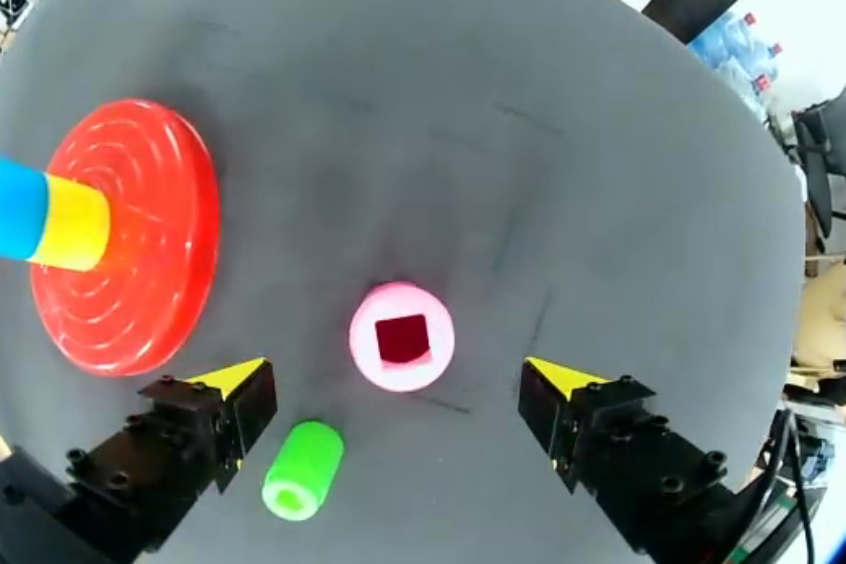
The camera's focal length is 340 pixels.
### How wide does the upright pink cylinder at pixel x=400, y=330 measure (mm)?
It's about 34 mm across.

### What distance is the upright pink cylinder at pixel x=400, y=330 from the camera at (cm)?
It's about 11.1 cm away.

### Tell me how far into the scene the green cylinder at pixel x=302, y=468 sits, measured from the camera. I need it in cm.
That's 11.1 cm.

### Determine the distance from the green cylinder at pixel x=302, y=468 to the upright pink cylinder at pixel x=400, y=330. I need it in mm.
About 73 mm, straight-line.

